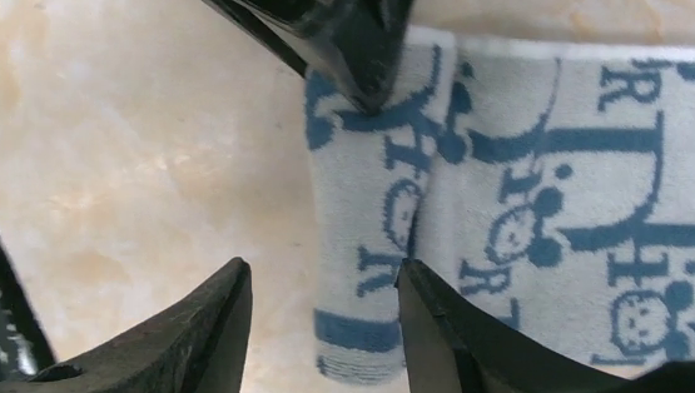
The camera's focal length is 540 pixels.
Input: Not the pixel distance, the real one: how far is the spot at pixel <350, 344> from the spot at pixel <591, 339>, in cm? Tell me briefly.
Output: That's roughly 10.2 centimetres.
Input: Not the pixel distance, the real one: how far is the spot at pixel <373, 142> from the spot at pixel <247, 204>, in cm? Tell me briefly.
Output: That's roughly 6.1 centimetres.
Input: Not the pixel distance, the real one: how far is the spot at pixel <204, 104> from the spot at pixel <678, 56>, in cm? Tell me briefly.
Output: That's roughly 18.3 centimetres.
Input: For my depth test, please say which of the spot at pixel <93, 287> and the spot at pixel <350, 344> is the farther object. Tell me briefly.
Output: The spot at pixel <93, 287> is the farther one.
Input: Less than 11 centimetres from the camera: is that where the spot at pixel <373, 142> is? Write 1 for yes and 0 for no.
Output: 0
